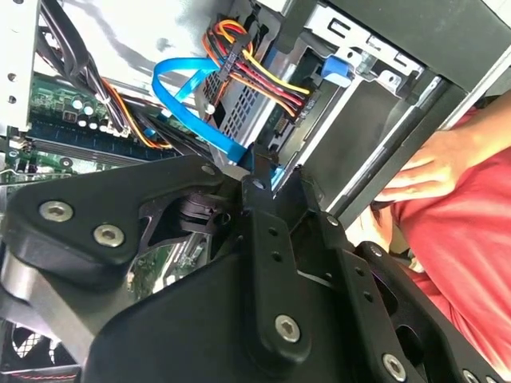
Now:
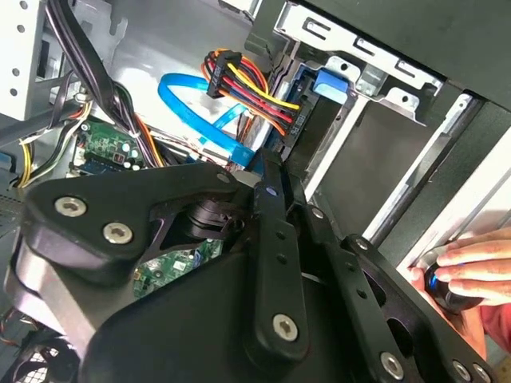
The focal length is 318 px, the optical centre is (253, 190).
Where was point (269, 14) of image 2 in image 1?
[300, 17]
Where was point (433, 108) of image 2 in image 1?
[414, 90]
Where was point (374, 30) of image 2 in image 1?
[384, 31]
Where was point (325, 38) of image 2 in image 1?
[344, 36]
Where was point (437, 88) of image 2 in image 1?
[419, 73]
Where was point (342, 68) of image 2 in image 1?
[348, 56]
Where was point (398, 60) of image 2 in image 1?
[397, 53]
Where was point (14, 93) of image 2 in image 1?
[13, 101]
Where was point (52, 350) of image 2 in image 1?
hidden
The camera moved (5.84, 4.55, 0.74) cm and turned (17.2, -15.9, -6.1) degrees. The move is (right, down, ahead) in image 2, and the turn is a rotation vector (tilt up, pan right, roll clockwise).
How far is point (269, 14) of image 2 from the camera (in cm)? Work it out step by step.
Match in image 1: (300, 17)
Lens distortion: small
With the camera's turn undone = (300, 17) rotated by (-17.2, 15.9, 6.1) degrees = (400, 127)
Shift in x = 400 - 269 = 131 px
Pixels from centre = 400 - 253 = 147 px
Depth = (focal length * move right - pixels from centre * move ahead) / shift = (318 * 5.84 - 147 * 0.74) / 131 = (1857.12 - 108.78) / 131 = 1748.34 / 131 = 13.3 cm
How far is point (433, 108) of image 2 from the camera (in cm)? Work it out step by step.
Match in image 1: (414, 90)
Lens distortion: small
With the camera's turn undone = (414, 90) rotated by (-17.2, 15.9, 6.1) degrees = (542, 204)
Shift in x = 542 - 433 = 109 px
Pixels from centre = 542 - 253 = 289 px
Depth = (focal length * move right - pixels from centre * move ahead) / shift = (318 * 5.84 - 289 * 0.74) / 109 = (1857.12 - 213.86) / 109 = 1643.26 / 109 = 15.1 cm
